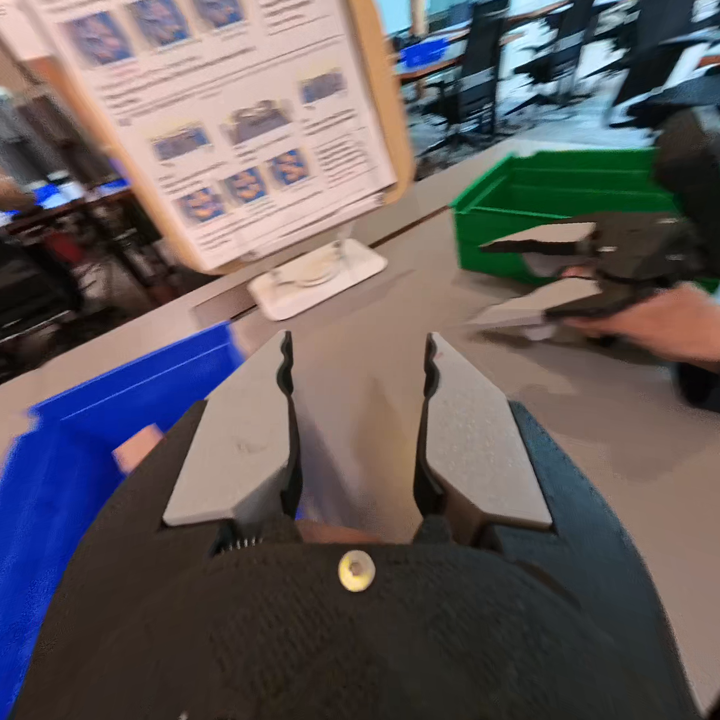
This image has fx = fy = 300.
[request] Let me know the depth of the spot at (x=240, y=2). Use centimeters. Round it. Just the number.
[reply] 30
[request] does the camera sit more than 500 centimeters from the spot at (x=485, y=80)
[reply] no
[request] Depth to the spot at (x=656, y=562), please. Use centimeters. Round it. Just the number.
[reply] 21
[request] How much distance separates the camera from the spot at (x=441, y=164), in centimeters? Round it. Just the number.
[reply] 295
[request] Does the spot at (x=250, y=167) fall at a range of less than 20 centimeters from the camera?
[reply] no
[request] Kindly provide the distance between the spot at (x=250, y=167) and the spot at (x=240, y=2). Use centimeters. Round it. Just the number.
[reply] 14
